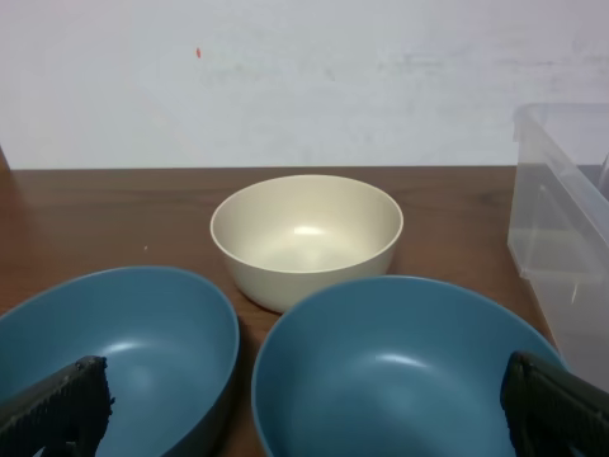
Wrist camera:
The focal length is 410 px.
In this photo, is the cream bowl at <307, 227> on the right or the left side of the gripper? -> right
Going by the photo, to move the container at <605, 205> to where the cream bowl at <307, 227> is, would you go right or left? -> left
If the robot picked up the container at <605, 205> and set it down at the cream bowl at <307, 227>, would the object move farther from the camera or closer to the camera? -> farther
